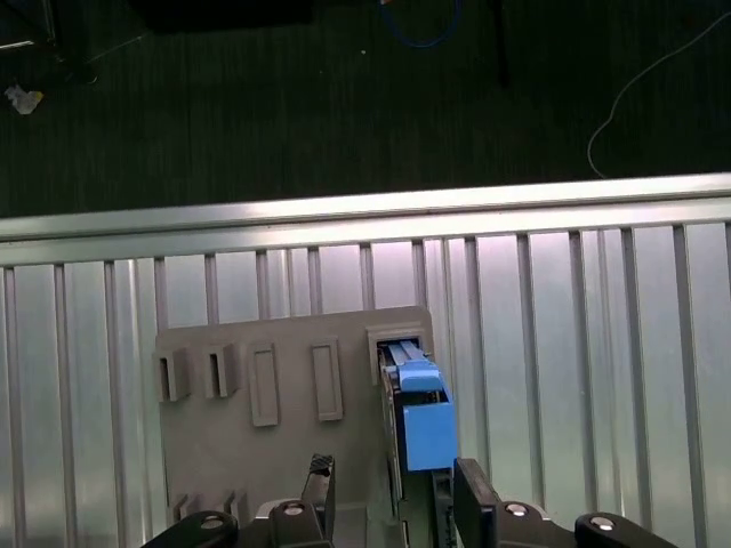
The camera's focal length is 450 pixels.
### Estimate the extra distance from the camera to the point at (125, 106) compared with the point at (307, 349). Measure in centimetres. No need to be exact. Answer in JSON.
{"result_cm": 85}

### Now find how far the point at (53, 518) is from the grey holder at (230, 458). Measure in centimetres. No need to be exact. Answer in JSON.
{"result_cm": 15}

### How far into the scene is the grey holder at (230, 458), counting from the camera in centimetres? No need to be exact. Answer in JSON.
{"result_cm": 34}

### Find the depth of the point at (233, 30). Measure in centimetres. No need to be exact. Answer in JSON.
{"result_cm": 117}

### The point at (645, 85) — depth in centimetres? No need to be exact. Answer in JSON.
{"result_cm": 118}

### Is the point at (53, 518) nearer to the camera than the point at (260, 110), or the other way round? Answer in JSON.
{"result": "point at (53, 518)"}

